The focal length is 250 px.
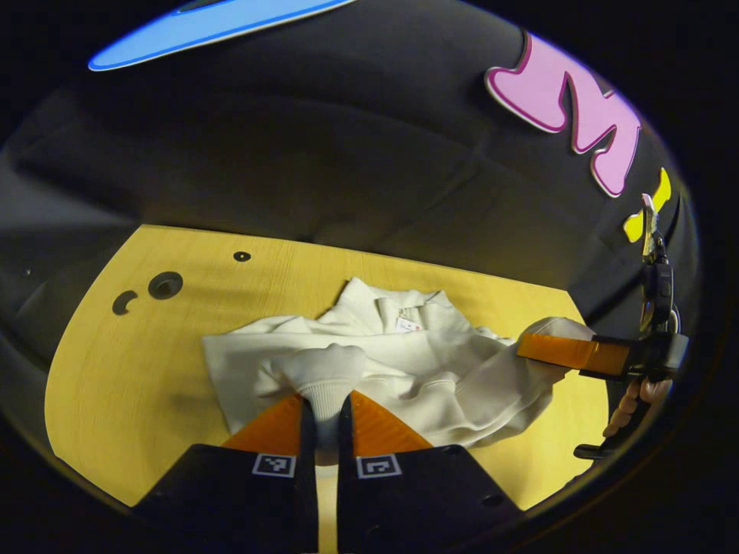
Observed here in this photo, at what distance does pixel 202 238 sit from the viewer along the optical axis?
33.4 cm

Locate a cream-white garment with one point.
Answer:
(392, 362)

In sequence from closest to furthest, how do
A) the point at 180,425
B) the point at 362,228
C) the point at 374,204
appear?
the point at 180,425 → the point at 374,204 → the point at 362,228

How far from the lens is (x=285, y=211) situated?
28.3 centimetres

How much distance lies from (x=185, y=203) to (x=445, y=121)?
31.7 cm

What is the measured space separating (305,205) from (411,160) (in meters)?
0.14

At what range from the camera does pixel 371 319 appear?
309mm

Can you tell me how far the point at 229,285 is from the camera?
29.6 cm

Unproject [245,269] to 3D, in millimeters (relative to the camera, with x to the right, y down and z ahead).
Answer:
(-177, -13, 321)

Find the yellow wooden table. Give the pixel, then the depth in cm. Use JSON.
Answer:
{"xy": [147, 362], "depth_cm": 17.9}

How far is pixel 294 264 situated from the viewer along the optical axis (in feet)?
1.17

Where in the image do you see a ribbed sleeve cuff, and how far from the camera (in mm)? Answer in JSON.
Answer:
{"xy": [326, 398], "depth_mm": 110}

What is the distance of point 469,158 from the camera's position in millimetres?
217

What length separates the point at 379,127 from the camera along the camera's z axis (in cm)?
18.4

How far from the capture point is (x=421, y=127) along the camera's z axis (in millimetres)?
184

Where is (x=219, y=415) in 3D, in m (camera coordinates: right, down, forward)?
(-0.145, 0.160, 0.175)

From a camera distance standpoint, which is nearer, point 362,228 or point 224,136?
point 224,136

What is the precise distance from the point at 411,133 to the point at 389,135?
2.1 cm

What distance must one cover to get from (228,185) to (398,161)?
0.19m

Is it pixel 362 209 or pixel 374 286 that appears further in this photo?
pixel 374 286
